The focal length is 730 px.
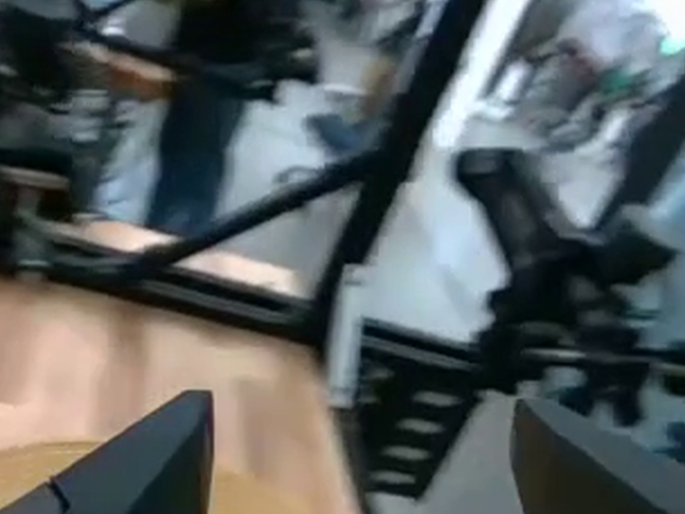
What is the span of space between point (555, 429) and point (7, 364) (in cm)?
61.6

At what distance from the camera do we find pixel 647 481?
76 millimetres

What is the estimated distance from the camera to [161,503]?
0.248 feet

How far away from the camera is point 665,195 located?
1.916m

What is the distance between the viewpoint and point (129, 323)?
746 mm

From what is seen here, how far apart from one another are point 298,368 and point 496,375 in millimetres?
267

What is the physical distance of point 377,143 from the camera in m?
0.725

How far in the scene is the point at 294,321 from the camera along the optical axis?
33.57 inches

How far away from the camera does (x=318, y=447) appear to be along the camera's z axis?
0.692 metres

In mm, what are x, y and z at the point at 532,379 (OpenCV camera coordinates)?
(233, 152, 899)

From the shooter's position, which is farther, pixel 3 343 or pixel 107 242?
pixel 107 242

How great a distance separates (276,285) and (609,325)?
39.7 cm

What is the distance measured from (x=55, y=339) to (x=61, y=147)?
8.39 inches

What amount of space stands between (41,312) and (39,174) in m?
0.216

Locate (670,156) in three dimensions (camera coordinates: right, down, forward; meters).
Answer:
(0.813, -0.247, 1.864)

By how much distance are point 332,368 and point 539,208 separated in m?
0.337

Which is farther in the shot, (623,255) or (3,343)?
(623,255)

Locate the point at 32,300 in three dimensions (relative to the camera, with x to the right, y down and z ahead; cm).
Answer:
(-31.0, 4.4, 71.3)

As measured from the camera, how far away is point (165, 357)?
0.723 meters

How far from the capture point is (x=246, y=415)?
690 mm
